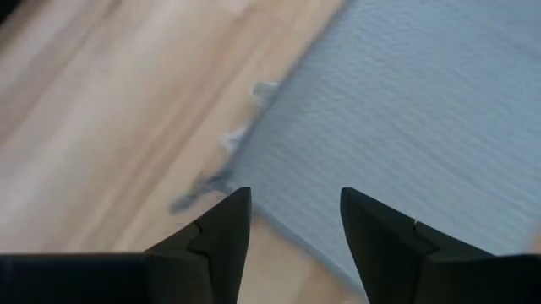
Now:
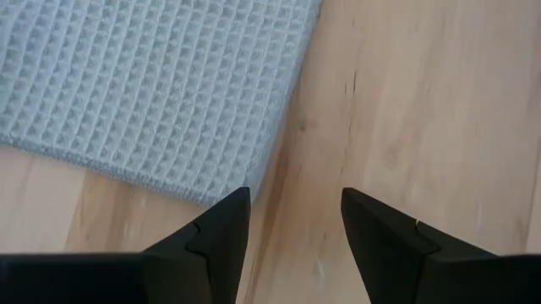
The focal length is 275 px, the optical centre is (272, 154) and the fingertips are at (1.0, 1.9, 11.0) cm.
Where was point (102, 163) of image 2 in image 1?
[327, 259]
